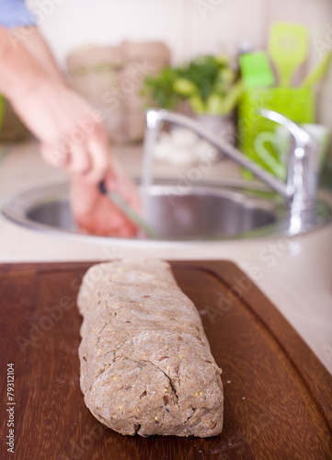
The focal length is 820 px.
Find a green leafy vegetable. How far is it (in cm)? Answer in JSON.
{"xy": [196, 86], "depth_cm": 148.9}
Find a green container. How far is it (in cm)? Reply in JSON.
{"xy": [260, 124], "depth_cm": 135.5}
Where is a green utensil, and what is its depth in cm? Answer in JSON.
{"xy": [287, 49], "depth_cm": 145.3}
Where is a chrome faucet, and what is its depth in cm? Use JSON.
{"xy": [295, 169], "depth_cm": 111.9}
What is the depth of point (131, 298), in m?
0.82
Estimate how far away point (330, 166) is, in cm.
131.0
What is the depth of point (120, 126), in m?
1.68
